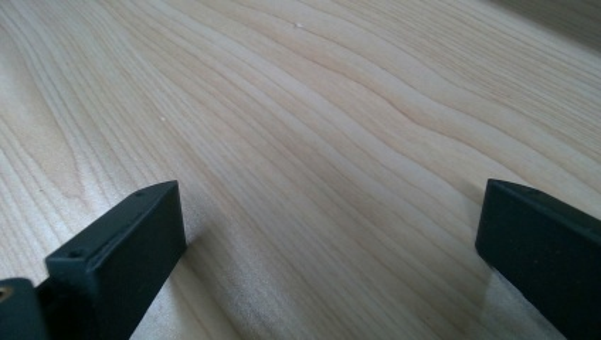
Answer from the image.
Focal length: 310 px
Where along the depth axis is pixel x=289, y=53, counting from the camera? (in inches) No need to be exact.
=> 6 inches
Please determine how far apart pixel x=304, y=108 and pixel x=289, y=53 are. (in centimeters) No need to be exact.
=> 3 centimeters
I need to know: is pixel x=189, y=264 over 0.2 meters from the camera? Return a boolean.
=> false
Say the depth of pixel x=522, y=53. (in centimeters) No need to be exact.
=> 15 centimeters
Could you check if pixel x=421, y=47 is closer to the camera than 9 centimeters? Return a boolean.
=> false
